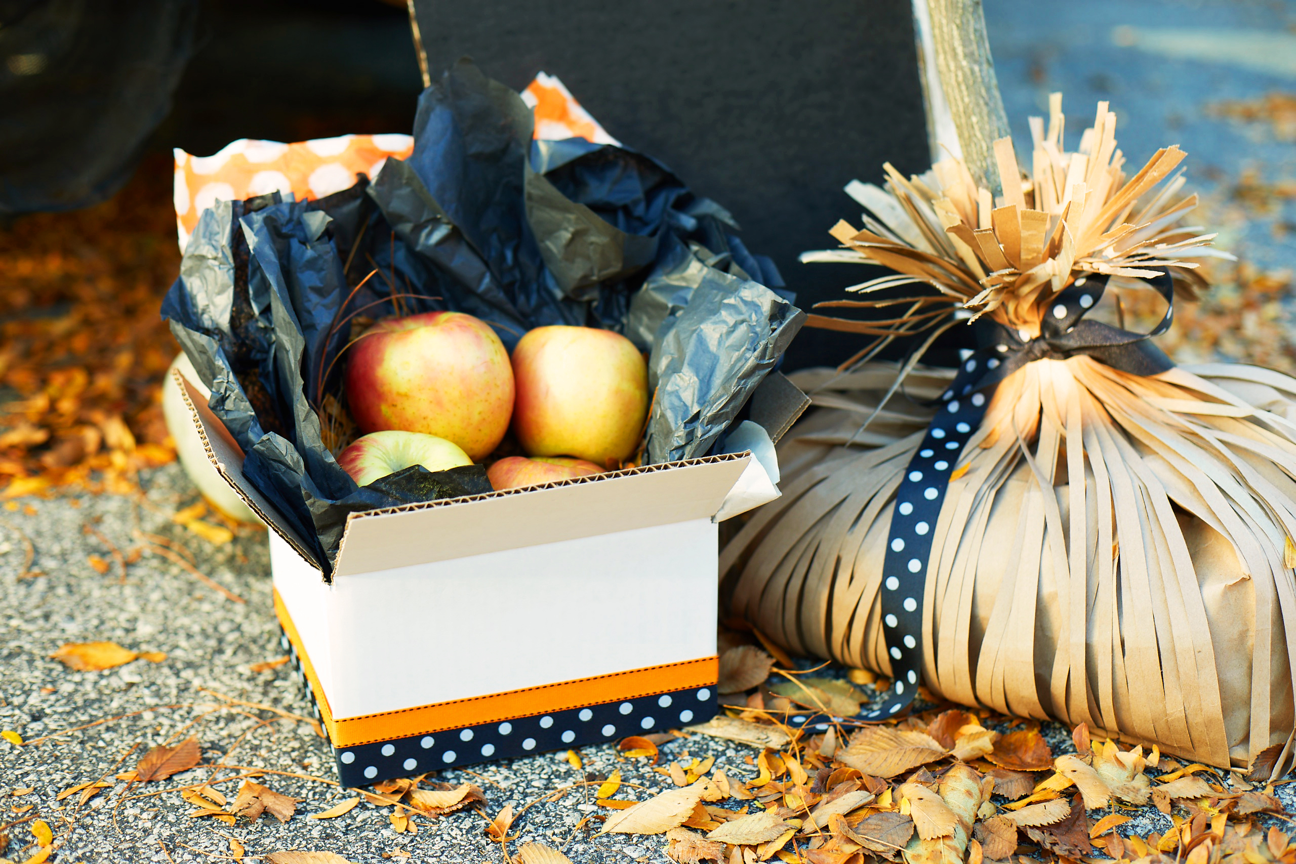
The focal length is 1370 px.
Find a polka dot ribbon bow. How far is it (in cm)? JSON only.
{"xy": [958, 434], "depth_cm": 68.0}
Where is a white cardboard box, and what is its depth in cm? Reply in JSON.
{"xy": [508, 612], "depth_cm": 59.4}
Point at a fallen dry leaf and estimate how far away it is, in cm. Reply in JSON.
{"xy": [889, 750], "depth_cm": 61.5}
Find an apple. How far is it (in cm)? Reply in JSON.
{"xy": [433, 380], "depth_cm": 65.1}
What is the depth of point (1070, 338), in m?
0.665
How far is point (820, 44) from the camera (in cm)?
82.1
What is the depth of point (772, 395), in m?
0.625
